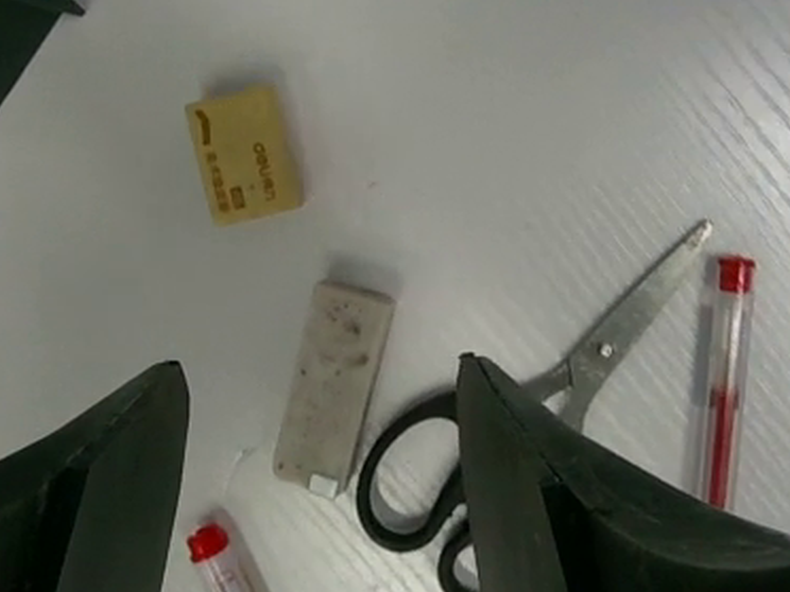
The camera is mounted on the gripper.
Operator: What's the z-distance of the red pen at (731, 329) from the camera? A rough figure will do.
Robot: 199 millimetres
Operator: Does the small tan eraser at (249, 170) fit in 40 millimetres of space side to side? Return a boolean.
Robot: true
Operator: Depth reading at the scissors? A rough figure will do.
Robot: 210 millimetres
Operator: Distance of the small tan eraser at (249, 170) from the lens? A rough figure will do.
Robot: 214 millimetres
